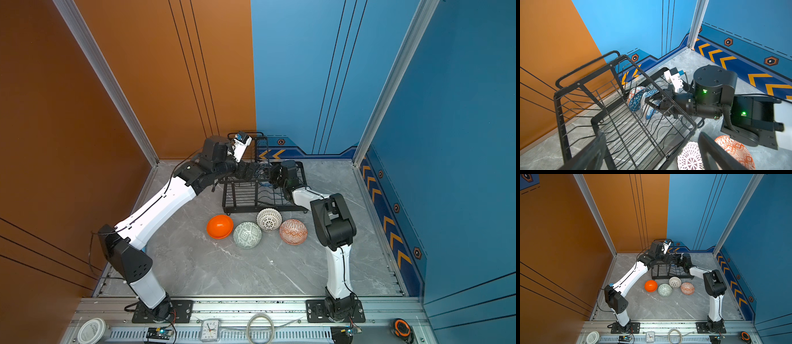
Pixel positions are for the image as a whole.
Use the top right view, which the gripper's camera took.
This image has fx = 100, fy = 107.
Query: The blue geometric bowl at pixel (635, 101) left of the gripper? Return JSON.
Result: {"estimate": true}
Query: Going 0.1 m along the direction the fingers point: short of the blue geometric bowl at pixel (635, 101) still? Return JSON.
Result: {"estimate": true}
